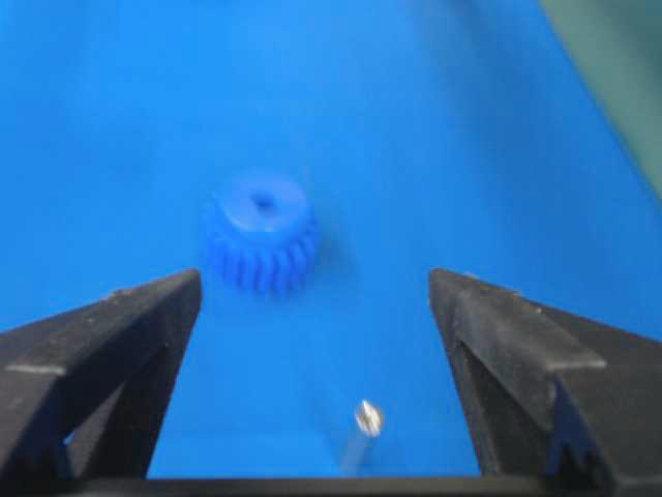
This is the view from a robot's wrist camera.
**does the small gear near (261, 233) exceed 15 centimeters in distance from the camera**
yes

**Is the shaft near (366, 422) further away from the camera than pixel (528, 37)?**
no

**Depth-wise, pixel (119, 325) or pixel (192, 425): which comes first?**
pixel (119, 325)

